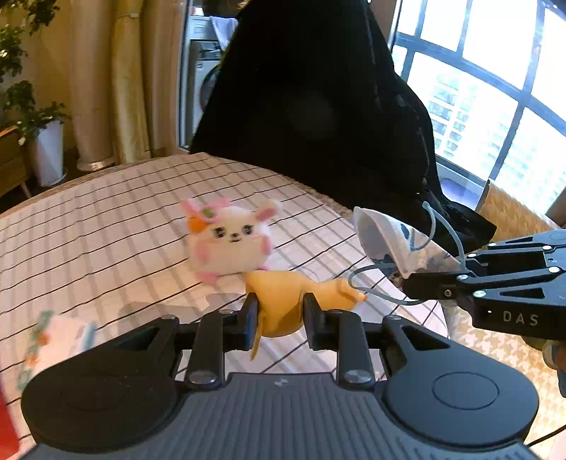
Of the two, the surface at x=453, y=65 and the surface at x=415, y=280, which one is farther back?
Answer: surface at x=453, y=65
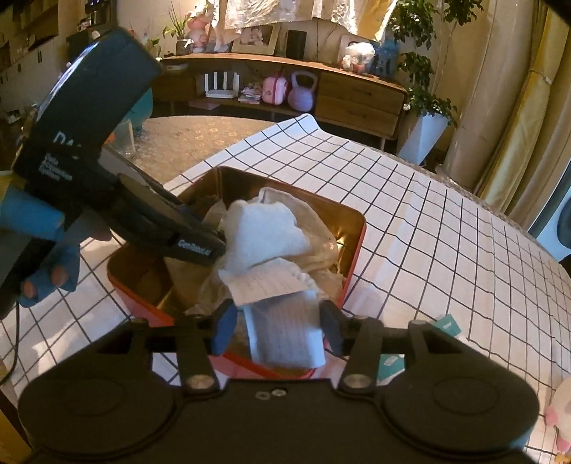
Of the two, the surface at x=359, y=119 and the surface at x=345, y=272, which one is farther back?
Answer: surface at x=359, y=119
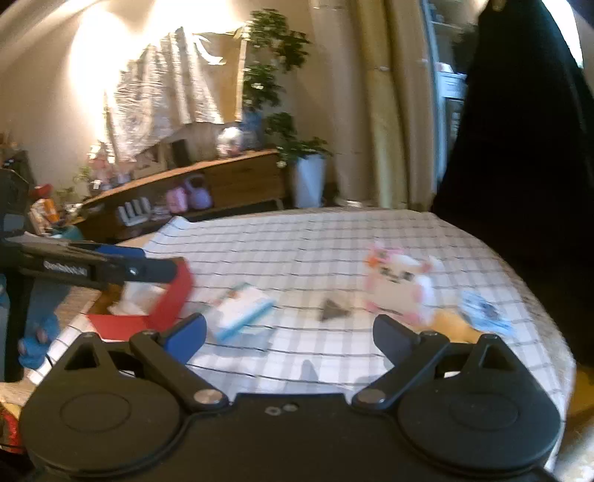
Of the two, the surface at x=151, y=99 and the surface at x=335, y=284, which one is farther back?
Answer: surface at x=151, y=99
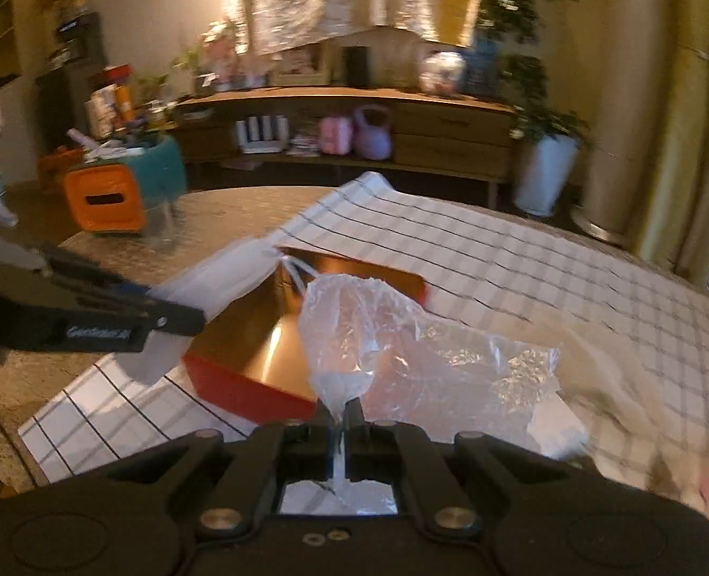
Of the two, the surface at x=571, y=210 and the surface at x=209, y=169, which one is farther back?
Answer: surface at x=209, y=169
